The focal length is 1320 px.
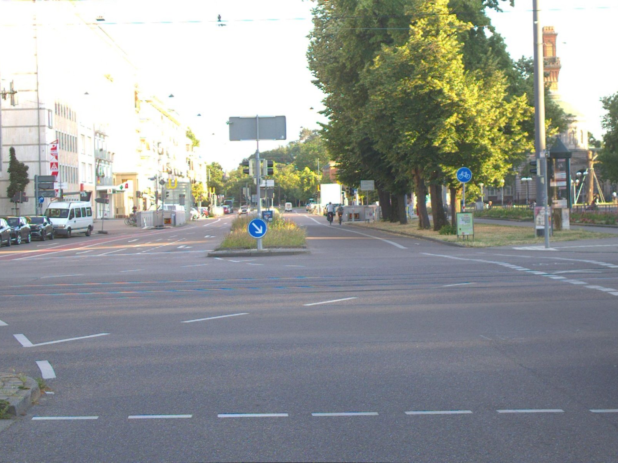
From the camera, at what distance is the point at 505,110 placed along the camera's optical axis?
187 feet

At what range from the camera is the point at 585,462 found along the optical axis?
8.22m

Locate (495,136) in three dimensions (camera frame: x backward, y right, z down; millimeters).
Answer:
(-58152, 8179, -4166)

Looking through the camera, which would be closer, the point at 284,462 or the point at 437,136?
the point at 284,462

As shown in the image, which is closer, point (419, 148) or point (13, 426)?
point (13, 426)

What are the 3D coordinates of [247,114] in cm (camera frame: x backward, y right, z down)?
(-4610, -215, -404)

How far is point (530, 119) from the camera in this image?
6081 cm

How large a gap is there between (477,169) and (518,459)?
4429 cm

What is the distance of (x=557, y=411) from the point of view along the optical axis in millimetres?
10280

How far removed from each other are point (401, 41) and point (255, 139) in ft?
80.1

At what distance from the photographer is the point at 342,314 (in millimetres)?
18379

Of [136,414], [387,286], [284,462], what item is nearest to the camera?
[284,462]

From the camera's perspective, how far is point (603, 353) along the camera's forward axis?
46.0ft

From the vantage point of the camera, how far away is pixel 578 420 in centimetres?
980

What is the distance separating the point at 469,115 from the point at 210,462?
49251 mm

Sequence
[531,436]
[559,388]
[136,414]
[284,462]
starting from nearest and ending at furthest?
1. [284,462]
2. [531,436]
3. [136,414]
4. [559,388]

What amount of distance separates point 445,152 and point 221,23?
1397 inches

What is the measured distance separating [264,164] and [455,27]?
1686 cm

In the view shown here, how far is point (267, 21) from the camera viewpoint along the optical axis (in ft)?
86.6

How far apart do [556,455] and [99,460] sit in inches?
114

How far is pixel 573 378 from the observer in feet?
39.9

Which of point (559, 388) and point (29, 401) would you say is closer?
point (29, 401)

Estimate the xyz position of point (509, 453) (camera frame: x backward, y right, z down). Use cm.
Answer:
(-859, 130, 143)
